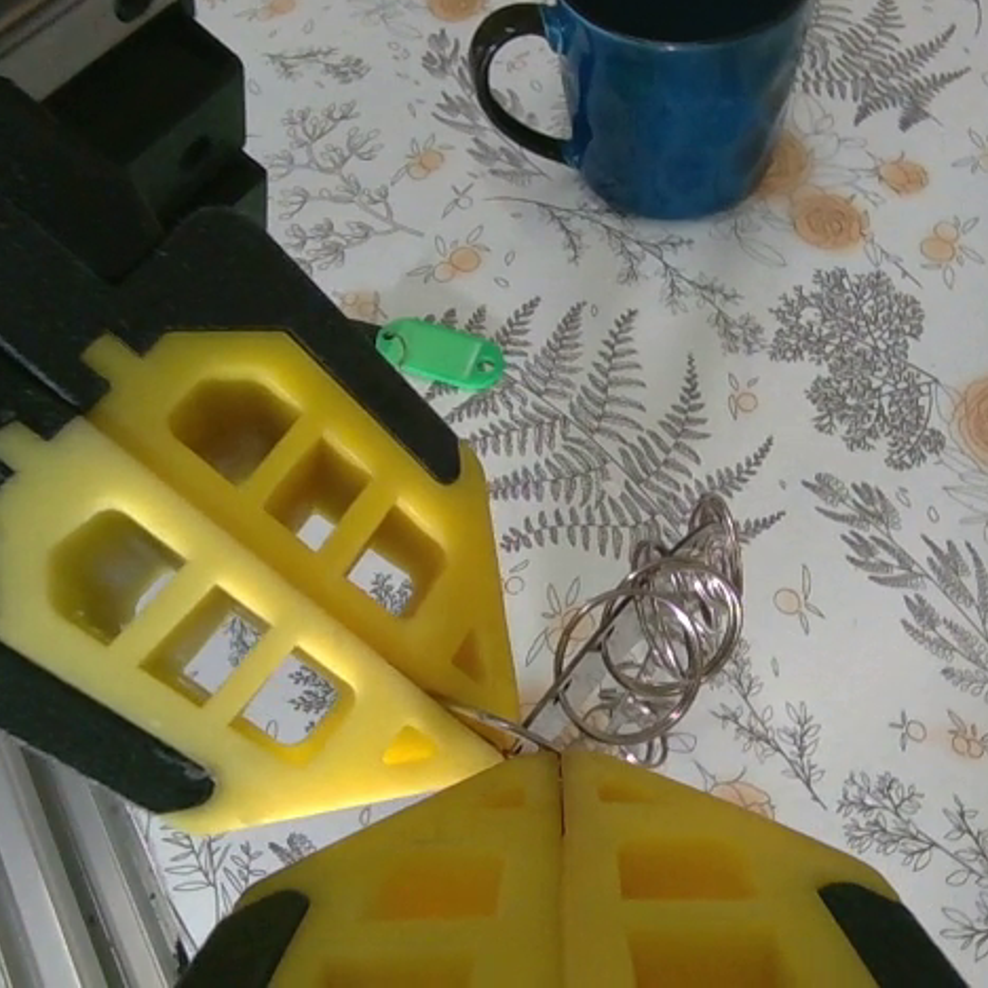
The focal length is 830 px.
left shift needed to align gripper with the green key at (440, 357)? Write 1 for yes and 0 for no. Answer: 1
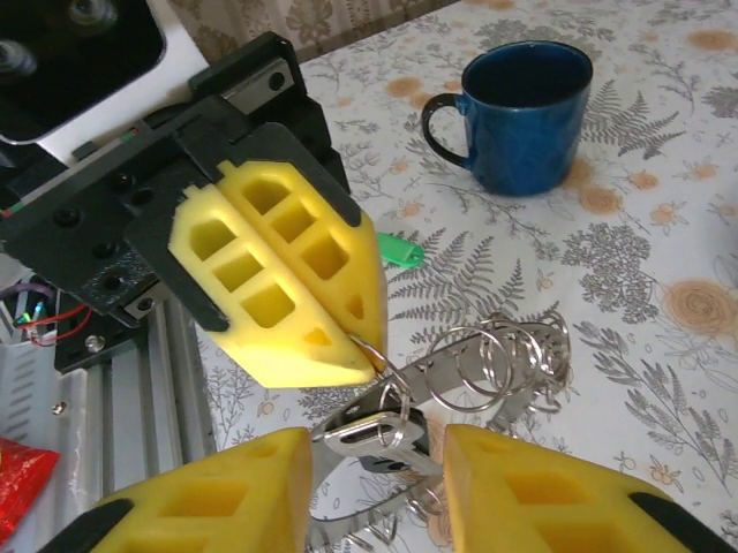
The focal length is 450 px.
left shift needed to align gripper with the green-headed key at (400, 250)? Write 1 for yes and 0 for no. Answer: 0
